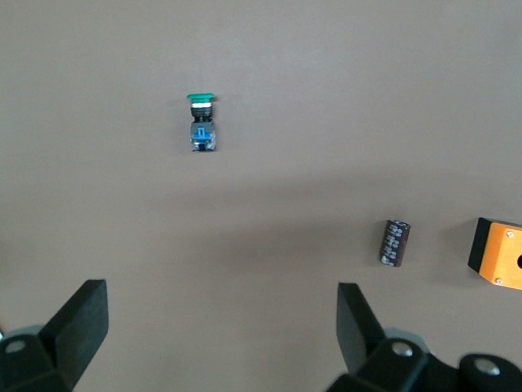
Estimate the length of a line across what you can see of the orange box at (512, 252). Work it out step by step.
Actual size ≈ 8.2 cm
Opposite edges: (505, 286), (519, 226)
Size in pixels = √((519 - 505)² + (286 - 226)²) = 62 px
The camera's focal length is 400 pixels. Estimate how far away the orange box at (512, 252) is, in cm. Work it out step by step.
Depth = focal length × actual size / size in pixels = 400 × 8.2 / 62 = 52.9 cm
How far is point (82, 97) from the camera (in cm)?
57.6
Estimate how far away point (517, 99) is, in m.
0.56
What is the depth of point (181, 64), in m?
0.57
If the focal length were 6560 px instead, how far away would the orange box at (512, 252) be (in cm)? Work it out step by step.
Depth = focal length × actual size / size in pixels = 6560 × 8.2 / 62 = 867.6 cm
